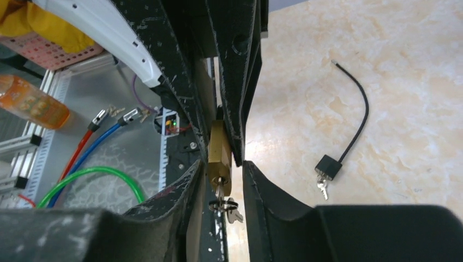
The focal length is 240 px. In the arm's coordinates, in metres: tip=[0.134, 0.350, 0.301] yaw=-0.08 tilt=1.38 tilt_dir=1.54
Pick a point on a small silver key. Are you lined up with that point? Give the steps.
Small silver key: pixel (322, 184)
Going straight down, the gripper lands at: (225, 165)
Gap right in the picture ≈ 0.089 m
Gap up in the picture ≈ 0.062 m (as if seen from straight overhead; perspective puts the point's pixel below the landing spot)
Picture right, in the arm's axes = (cos(yaw), sin(yaw)) = (cos(-0.08), sin(-0.08)) = (0.997, -0.080)
Picture up, in the arm's axes = (-sin(yaw), cos(yaw)) = (0.080, 0.997)
Move = gap right * picture right + gap up * picture up = 0.089 * (0.997, -0.080) + 0.062 * (0.080, 0.997) = (0.094, 0.055) m
Goal = tip + move = (0.134, 0.350) + (0.094, 0.055) = (0.228, 0.405) m
Distance to move = sqrt(0.094^2 + 0.055^2) = 0.109 m
Lined up (within 0.02 m)? 0.109 >= 0.02, so no
